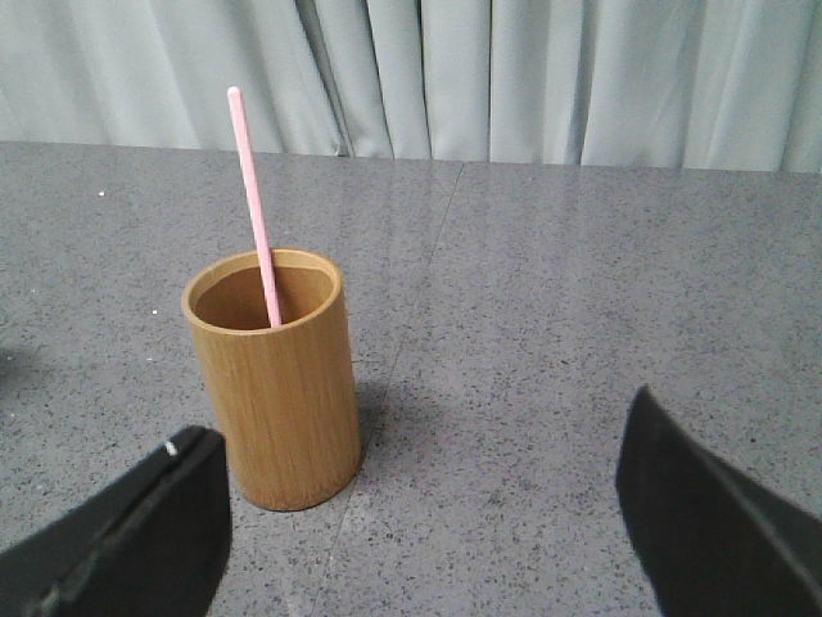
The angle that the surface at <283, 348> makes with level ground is 89 degrees.
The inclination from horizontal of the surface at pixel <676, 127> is 87 degrees.
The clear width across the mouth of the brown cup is 7.7 centimeters.
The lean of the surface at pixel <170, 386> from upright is 90 degrees.
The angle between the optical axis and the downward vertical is 54 degrees.
